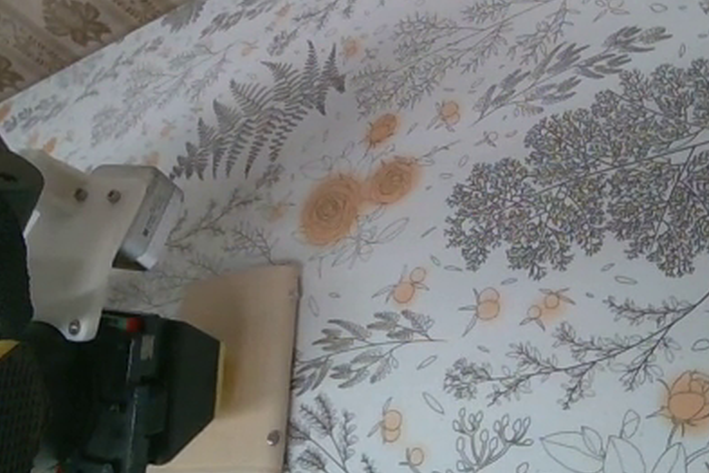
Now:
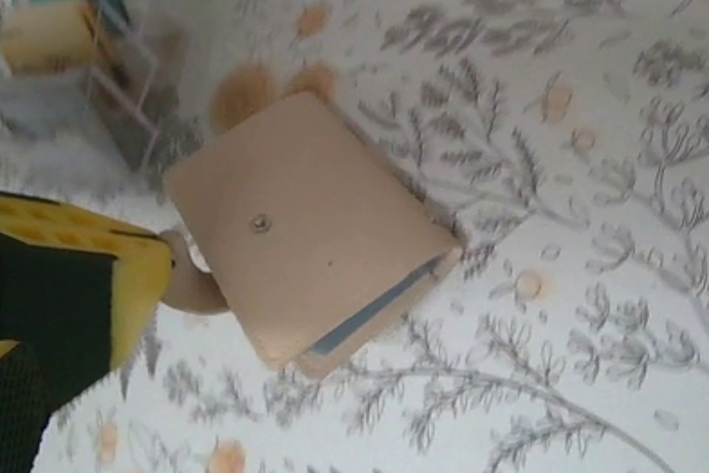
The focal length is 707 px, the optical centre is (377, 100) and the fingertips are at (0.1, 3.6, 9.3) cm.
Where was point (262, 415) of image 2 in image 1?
out of view
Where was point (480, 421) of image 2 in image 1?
out of view
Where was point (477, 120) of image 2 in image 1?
[333, 451]
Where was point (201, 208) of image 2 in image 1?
out of view
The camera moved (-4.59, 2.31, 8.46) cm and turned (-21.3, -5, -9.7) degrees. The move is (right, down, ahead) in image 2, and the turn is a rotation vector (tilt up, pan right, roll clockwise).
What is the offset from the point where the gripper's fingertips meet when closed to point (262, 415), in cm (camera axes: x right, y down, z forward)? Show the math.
In image 1: out of view, so can't triangulate
Estimated depth ≈ 28.2 cm
Right of the camera = (x - centre x) · depth / focal length = (262 - 377) · 28.2 / 707 = -4.6 cm
Down from the camera = (y - centre y) · depth / focal length = (415 - 100) · 28.2 / 707 = 12.6 cm
From the fingertips = (right, down, depth) - fingertips = (-4.6, 12.6, 28.2) - (0.1, 3.6, 9.3) = (-4.7, 9.0, 18.9) cm
If I closed now, would that point be between the fingertips? no
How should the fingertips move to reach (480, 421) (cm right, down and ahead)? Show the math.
In image 1: out of view, so can't triangulate
Estimated depth ≈ 23.7 cm
Right of the camera = (x - centre x) · depth / focal length = (480 - 377) · 23.7 / 707 = 3.5 cm
Down from the camera = (y - centre y) · depth / focal length = (421 - 100) · 23.7 / 707 = 10.8 cm
From the fingertips = (right, down, depth) - fingertips = (3.5, 10.8, 23.7) - (0.1, 3.6, 9.3) = (3.4, 7.2, 14.4) cm
If I closed now, would that point be between the fingertips? no
